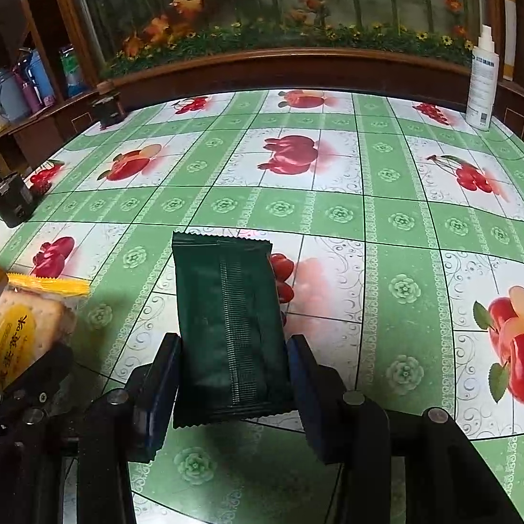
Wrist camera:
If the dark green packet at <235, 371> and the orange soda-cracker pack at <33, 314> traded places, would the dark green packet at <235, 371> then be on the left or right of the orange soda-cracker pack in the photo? left
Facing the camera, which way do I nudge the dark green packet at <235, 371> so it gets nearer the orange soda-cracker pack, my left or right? right
